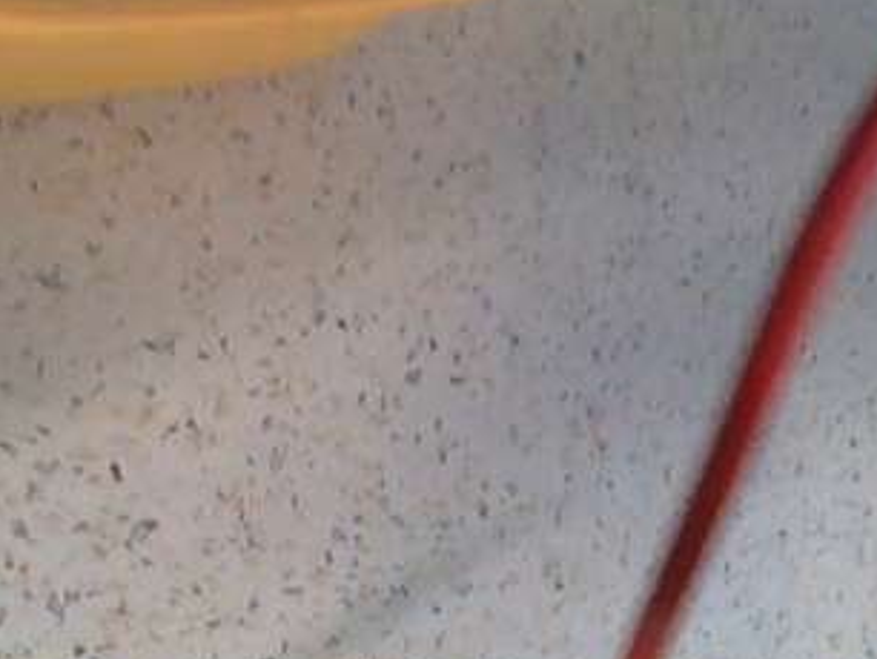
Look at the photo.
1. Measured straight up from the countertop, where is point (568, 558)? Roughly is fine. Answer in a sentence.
Its height is 0 in.
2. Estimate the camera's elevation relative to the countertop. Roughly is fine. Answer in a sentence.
The camera is at 8 in.
